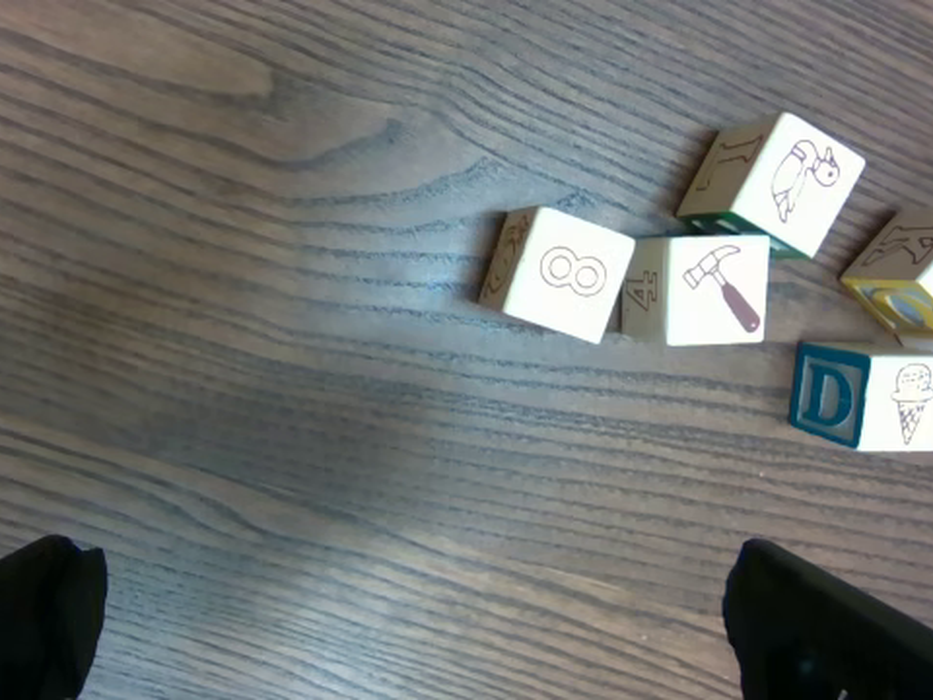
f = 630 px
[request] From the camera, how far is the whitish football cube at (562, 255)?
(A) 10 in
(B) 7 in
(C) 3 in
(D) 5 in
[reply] (B)
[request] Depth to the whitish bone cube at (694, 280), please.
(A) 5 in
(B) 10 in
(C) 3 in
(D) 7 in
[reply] (D)
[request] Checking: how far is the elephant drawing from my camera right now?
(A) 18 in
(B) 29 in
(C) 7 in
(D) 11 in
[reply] (C)
